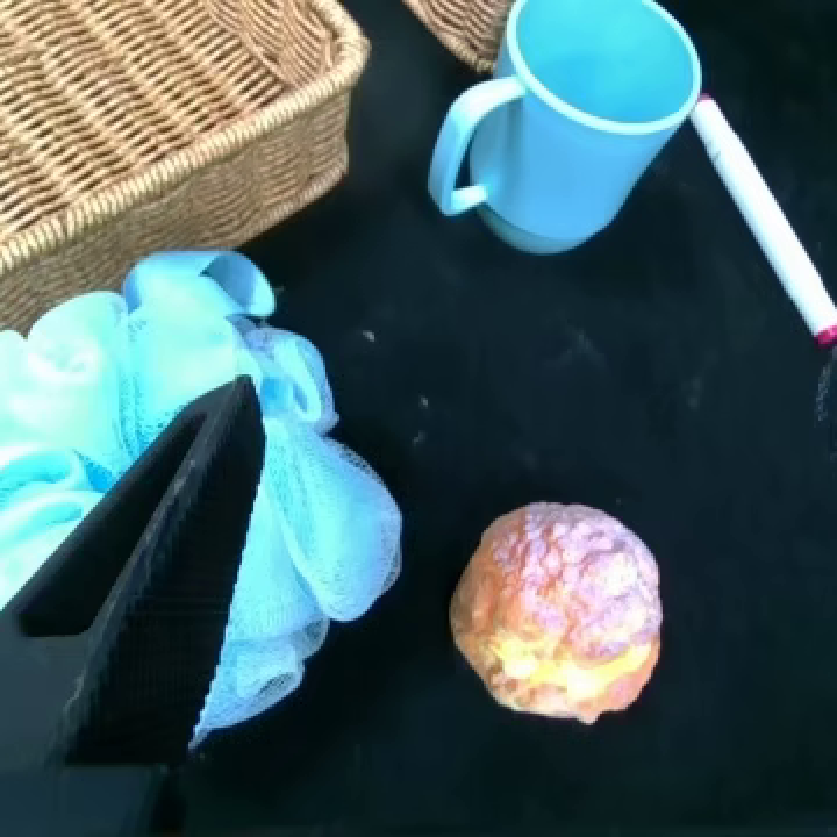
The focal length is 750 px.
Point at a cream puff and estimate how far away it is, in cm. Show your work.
Pixel: (556, 610)
Endpoints: (542, 714), (572, 504)
Size in pixels = √((572 − 542)² + (714 − 504)²) = 212 px
Real size ≈ 7.3 cm
Distance from the camera = focal length × real size ÷ size in pixels = 750 × 7.3 ÷ 212 = 25.8 cm
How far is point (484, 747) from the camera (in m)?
0.27
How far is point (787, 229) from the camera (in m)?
0.38
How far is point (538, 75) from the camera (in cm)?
31.9
